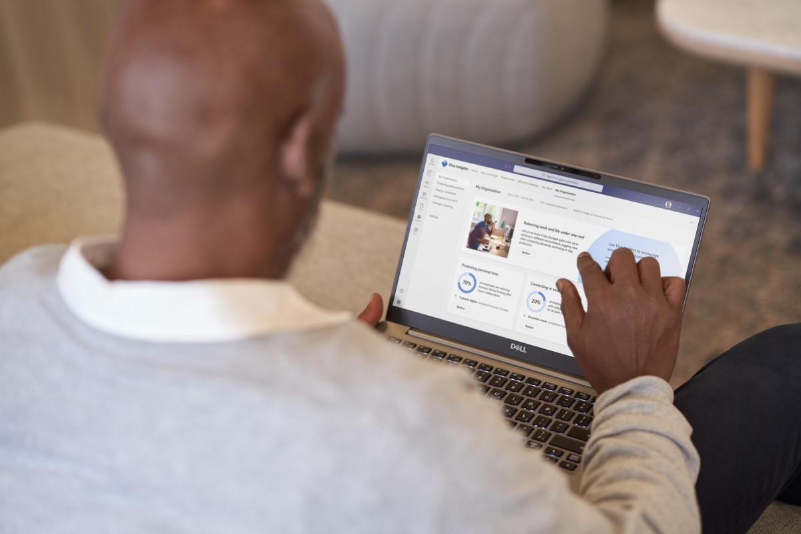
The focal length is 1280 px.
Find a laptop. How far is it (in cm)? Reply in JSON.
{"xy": [516, 274], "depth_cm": 129.9}
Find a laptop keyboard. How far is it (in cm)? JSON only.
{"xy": [528, 405], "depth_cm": 124.0}
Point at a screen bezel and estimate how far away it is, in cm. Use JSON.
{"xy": [550, 167], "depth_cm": 129.5}
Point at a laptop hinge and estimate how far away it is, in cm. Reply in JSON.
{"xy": [497, 357], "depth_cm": 130.8}
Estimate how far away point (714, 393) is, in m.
1.185
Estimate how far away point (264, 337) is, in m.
0.894
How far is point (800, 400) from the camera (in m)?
1.187
